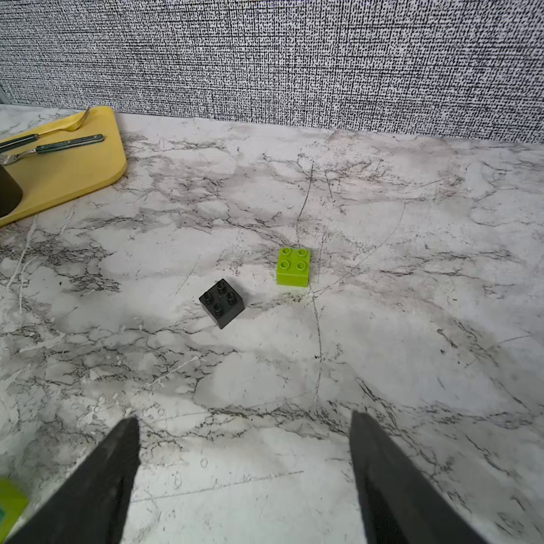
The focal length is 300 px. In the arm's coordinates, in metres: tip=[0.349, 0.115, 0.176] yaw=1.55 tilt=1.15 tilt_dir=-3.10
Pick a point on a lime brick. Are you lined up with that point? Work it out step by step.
Lime brick: pixel (293, 257)
Where the gripper would land, going straight down: (273, 489)
Offset right in the picture ~ 0.032 m
Offset up in the picture ~ 0.181 m
Picture right, in the arm's axes = (cos(yaw), sin(yaw)) = (cos(1.55), sin(1.55)) = (0.021, 1.000)
Picture up, in the arm's axes = (-sin(yaw), cos(yaw)) = (-1.000, 0.021)
Move = offset right * picture right + offset up * picture up = 0.032 * (0.021, 1.000) + 0.181 * (-1.000, 0.021) = (-0.180, 0.036) m
Target = tip + move = (0.349, 0.115) + (-0.180, 0.036) = (0.169, 0.151) m
Distance to move = sqrt((-0.180)**2 + 0.036**2) = 0.184 m
Lined up (within 0.02 m)? 0.184 >= 0.02, so no
